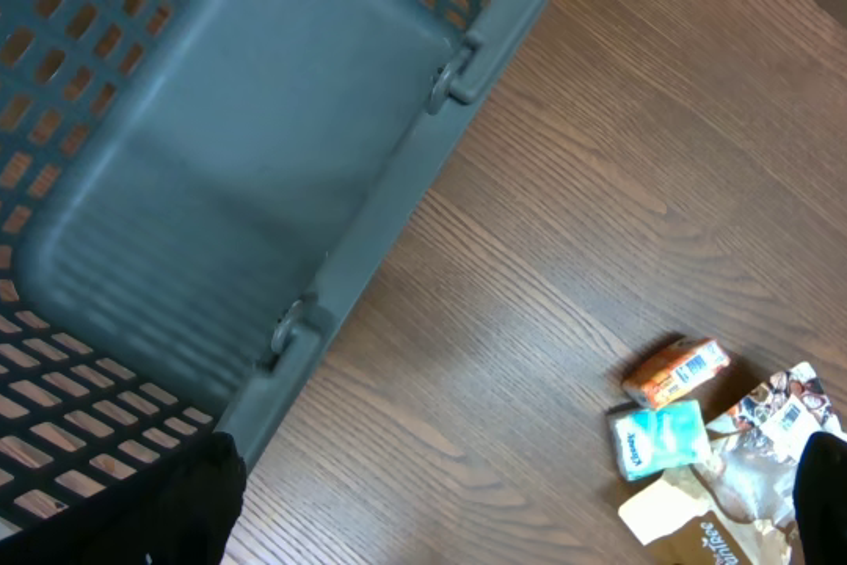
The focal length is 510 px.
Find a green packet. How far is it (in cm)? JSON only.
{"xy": [659, 437], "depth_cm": 42.5}
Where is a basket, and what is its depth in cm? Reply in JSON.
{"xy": [228, 132], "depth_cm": 40.7}
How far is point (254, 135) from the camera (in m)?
0.409
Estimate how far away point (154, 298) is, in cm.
39.6
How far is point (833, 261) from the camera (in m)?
0.477
